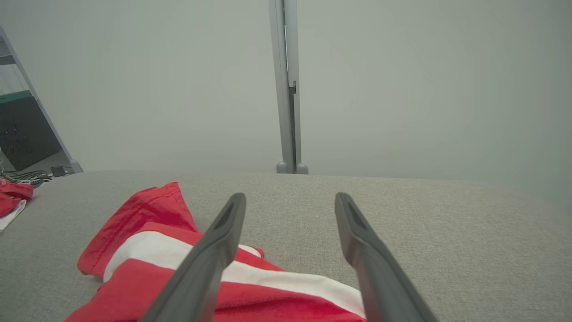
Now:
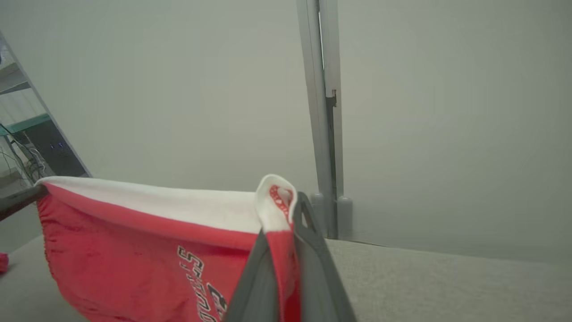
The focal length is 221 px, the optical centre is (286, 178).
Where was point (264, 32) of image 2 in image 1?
[246, 37]
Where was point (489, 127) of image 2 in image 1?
[391, 111]
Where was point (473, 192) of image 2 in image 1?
[386, 157]
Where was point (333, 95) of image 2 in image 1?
[294, 85]
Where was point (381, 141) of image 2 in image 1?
[326, 120]
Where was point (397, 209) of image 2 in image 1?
[339, 173]
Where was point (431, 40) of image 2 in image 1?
[354, 53]
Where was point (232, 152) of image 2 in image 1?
[213, 129]
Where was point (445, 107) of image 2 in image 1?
[365, 97]
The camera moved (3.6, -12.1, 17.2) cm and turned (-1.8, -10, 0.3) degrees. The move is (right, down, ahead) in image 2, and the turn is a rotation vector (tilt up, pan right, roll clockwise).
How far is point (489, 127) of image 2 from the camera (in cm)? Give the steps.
In image 1: (391, 111)
Lens distortion: too large to triangulate
Estimated depth: about 39.1 cm
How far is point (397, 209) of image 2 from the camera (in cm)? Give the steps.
In image 1: (339, 173)
Lens distortion: small
Corrected for the turn = (339, 173) rotated by (1.8, 10, -0.3) degrees = (382, 165)
Shift in y = 165 - 209 = -44 px
Pixels from centre = 165 - 178 = -13 px
Depth = (focal length * move down - pixels from centre * move ahead) / shift = (221 * (-12.1) - (-13) * 17.2) / (-44) = (-2674.1 - (-223.6)) / (-44) = -2450.5 / (-44) = 55.7 cm
